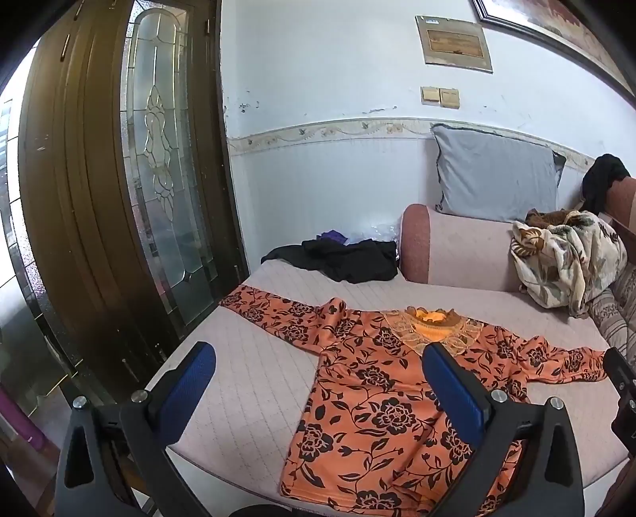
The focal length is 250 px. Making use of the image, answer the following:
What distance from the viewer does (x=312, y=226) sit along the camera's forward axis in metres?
1.175

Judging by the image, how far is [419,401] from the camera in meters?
0.346

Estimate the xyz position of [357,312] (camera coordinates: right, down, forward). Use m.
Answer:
(0.098, 0.100, 0.600)

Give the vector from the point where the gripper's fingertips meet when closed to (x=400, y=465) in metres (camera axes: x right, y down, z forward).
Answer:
(0.120, 0.244, 0.126)

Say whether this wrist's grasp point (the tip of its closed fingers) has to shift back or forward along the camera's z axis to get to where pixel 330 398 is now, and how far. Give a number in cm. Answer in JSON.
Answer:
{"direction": "forward", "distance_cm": 24.3}

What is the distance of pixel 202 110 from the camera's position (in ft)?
2.739

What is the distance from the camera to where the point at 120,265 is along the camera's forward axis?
24.10 inches

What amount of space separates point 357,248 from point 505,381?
0.581m

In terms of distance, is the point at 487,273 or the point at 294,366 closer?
the point at 294,366

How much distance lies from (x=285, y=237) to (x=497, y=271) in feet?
3.270

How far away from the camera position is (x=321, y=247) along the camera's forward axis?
0.825m

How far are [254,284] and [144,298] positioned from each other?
1.404 feet

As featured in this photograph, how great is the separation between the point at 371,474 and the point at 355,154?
1059 mm

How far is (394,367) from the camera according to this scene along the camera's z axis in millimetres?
436

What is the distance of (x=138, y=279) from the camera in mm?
689

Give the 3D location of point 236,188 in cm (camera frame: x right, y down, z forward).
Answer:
(-42.1, -43.1, 115.2)

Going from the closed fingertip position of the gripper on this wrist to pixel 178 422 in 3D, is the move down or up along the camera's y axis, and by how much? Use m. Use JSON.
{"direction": "down", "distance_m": 0.020}

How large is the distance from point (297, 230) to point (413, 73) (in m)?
0.939

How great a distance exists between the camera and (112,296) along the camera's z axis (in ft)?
1.925

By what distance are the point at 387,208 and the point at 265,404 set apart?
89.2cm

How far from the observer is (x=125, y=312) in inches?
25.04

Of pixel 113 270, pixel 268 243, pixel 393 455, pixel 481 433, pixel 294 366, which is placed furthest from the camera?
pixel 268 243

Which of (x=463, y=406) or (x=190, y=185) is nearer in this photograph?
(x=463, y=406)

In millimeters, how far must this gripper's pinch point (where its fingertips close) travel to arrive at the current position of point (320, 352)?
384

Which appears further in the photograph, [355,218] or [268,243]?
[268,243]

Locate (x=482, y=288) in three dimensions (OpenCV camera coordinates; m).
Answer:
(0.558, 0.056, 0.693)

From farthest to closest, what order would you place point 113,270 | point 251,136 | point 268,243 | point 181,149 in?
point 268,243 → point 251,136 → point 181,149 → point 113,270
